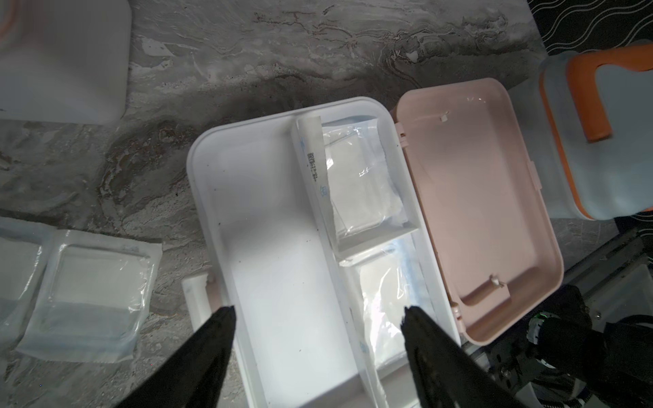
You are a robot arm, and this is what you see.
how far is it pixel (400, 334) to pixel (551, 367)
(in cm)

33.4 centimeters.

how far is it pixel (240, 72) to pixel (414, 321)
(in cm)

31.3 centimeters.

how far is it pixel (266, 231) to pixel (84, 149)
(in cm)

23.5 centimeters.

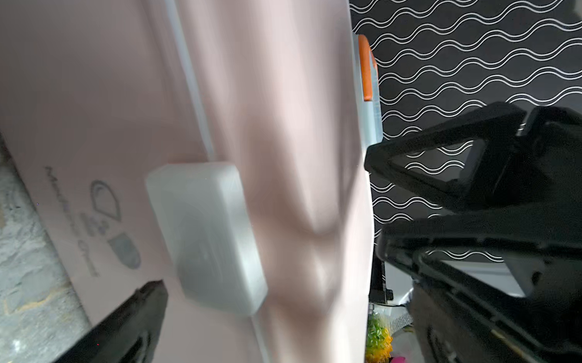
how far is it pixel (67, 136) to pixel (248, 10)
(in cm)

9.0 centimeters.

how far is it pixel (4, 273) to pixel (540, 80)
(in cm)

74.8 centimeters.

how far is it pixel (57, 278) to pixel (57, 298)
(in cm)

1.0 centimeters.

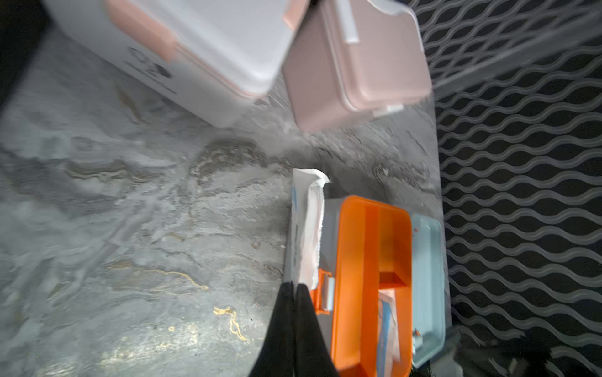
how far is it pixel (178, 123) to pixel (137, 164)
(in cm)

7.0 centimeters.

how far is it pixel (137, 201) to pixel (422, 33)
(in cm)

72.3 centimeters.

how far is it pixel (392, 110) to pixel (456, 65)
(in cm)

53.2 centimeters.

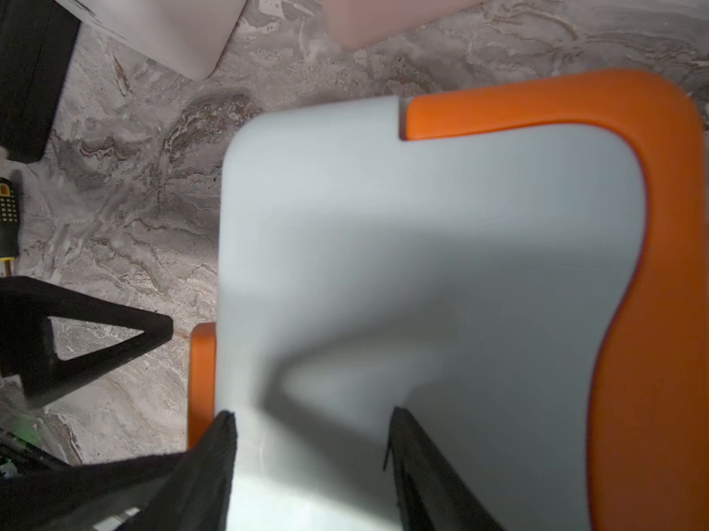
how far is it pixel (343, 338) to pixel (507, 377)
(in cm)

4.9 centimeters.

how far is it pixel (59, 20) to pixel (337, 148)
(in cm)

45.1 centimeters.

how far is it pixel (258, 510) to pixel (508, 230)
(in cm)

12.1 centimeters.

